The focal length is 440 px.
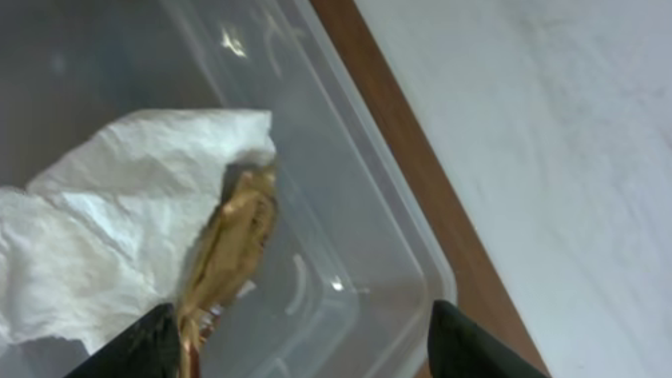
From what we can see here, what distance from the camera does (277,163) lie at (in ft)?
0.977

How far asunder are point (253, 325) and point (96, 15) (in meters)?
0.216

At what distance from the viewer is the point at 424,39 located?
36.6cm

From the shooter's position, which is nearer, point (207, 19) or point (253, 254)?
point (253, 254)

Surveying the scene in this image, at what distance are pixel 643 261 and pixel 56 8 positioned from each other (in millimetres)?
438

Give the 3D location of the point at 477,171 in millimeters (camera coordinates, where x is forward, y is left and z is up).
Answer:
(395, -125, 16)

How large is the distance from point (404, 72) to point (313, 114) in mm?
166

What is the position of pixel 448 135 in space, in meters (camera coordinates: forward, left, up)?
(0.396, -0.100, 0.048)

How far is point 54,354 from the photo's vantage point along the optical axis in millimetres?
205

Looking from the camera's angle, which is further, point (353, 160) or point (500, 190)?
point (500, 190)

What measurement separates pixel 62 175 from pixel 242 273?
0.329 ft

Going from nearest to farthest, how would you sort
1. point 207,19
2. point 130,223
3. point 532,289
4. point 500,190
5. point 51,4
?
point 130,223, point 51,4, point 207,19, point 500,190, point 532,289

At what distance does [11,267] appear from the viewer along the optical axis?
0.584 feet

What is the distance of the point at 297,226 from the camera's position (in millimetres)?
304

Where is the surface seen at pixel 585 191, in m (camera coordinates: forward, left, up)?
(0.342, -0.190, -0.002)

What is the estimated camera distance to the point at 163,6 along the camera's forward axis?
0.282m

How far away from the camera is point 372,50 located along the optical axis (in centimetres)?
40.3

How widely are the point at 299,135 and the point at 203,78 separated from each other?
0.080m

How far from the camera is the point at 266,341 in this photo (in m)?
0.275

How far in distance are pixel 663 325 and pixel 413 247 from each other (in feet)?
0.808

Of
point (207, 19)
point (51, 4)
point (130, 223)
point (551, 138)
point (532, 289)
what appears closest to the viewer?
point (130, 223)

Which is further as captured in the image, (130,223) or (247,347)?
(247,347)

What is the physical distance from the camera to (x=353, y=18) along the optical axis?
0.397m
